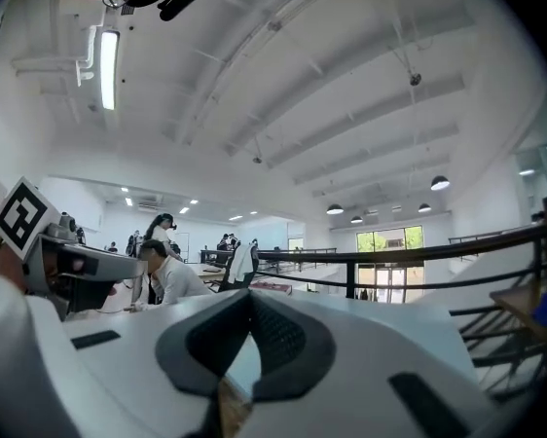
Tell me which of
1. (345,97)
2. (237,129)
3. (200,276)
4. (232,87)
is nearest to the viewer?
(200,276)

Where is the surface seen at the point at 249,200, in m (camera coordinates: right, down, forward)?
(-0.701, -0.565, 4.269)

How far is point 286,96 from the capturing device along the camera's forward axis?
92.79 inches

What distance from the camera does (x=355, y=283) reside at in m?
0.96

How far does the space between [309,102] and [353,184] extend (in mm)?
3658

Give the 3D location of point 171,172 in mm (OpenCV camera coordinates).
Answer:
(-2218, -1043, 2704)

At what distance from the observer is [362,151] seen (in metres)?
3.98

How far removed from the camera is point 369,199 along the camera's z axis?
5870 millimetres

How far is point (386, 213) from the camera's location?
5401mm

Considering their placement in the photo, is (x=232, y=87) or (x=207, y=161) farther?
(x=207, y=161)

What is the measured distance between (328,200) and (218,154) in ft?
16.85

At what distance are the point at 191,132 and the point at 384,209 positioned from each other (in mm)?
7133

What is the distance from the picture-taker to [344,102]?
2.50 metres

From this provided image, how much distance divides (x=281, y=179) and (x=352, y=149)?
2541 mm

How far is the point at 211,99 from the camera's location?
1.88m

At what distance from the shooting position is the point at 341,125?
3101 mm

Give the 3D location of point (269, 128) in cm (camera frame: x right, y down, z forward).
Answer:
(-6.4, -218.0, 324.1)

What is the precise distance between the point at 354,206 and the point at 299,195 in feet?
8.89

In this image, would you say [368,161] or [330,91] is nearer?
[330,91]

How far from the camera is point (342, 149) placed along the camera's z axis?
3.97 m

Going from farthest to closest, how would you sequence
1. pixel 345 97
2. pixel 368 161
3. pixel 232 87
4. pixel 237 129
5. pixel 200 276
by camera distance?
pixel 368 161
pixel 237 129
pixel 345 97
pixel 232 87
pixel 200 276

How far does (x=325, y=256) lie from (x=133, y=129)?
4216mm

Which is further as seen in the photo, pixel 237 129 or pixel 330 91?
pixel 237 129
